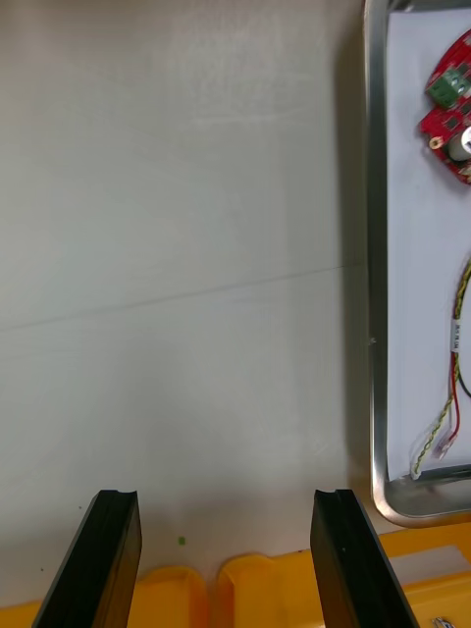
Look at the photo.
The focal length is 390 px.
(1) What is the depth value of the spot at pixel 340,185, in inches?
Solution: Somewhere near 9.1 in.
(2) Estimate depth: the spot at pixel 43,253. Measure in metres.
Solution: I'd estimate 0.228 m.
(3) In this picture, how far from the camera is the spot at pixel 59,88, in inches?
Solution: I'd say 8.1 in.
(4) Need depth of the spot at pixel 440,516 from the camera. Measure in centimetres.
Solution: 28.0 cm, roughly.
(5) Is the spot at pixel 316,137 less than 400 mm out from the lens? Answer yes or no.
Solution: Yes.
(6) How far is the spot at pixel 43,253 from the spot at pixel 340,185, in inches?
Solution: Straight line: 7.1 in.
